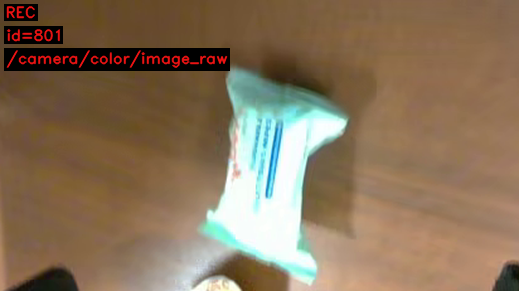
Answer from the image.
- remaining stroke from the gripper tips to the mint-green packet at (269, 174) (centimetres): 14.5
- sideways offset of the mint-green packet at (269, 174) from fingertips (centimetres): left by 1.6
